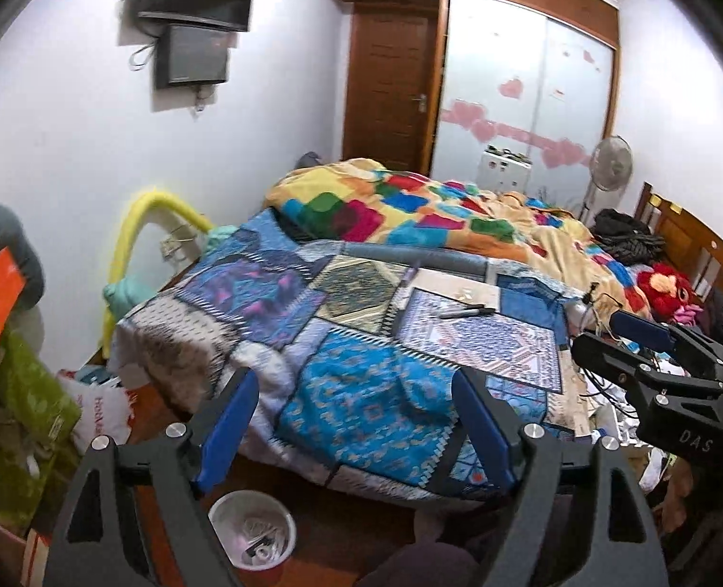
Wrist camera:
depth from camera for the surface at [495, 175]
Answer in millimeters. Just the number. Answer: 1724
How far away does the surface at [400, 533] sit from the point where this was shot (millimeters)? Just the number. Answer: 555
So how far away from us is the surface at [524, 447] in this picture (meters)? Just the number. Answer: 0.07
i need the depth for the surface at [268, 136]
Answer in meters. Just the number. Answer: 1.64
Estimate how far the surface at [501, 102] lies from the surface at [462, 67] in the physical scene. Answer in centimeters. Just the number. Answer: 39
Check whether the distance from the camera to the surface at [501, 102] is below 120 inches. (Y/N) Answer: Y
